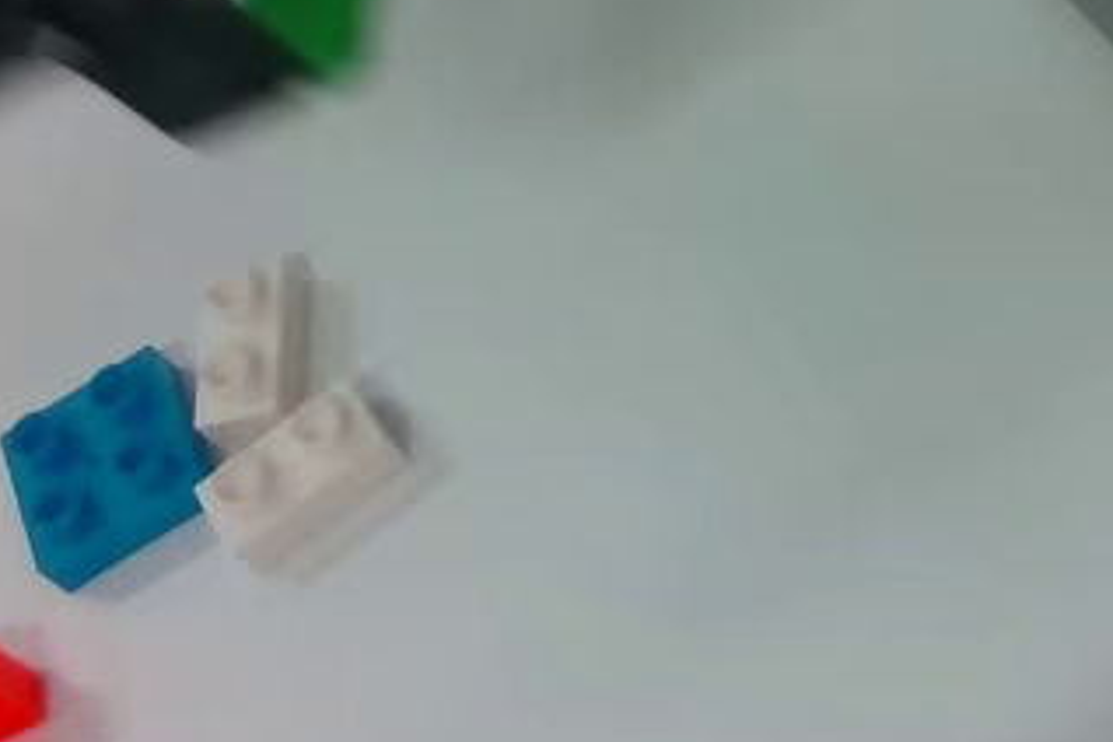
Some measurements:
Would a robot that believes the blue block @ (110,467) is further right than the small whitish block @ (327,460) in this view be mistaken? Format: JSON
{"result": "yes"}
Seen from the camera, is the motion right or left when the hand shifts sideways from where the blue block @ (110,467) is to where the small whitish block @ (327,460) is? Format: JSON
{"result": "right"}
